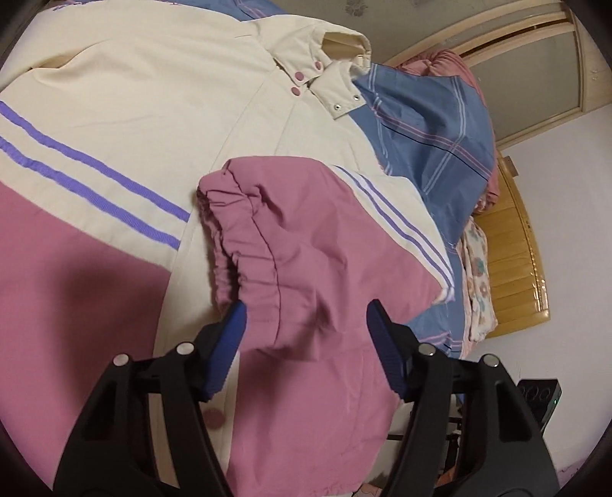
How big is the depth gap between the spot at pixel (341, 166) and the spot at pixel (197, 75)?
approx. 5.1 inches
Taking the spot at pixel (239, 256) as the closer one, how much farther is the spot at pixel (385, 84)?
approx. 20.1 inches
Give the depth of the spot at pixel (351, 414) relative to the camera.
approx. 7.6 inches
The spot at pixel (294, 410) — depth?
approx. 5.8 inches
